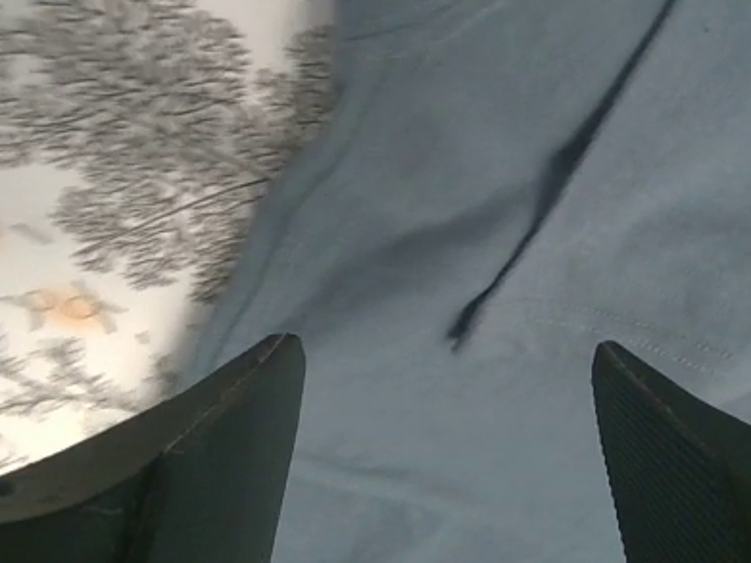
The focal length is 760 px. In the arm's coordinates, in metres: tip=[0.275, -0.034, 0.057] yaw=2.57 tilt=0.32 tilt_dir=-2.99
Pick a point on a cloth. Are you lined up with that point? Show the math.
Cloth: at (703, 73)
Spot straight below the gripper: (398, 226)
Gap right in the picture ≈ 0.070 m
Gap up in the picture ≈ 0.035 m
Picture right, in the arm's axes = (cos(yaw), sin(yaw)) = (cos(2.57), sin(2.57)) = (-0.841, 0.541)
Picture up, in the arm's axes = (-sin(yaw), cos(yaw)) = (-0.541, -0.841)
Move = gap right × picture right + gap up × picture up = 0.070 × (-0.841, 0.541) + 0.035 × (-0.541, -0.841) = (-0.078, 0.008) m
New position = tip + move = (0.275, -0.034) + (-0.078, 0.008) = (0.197, -0.026) m
Length of the move = √((-0.078)² + 0.008²) = 0.078 m
Lined up (within 0.02 m)? 0.078 ≥ 0.02, so no
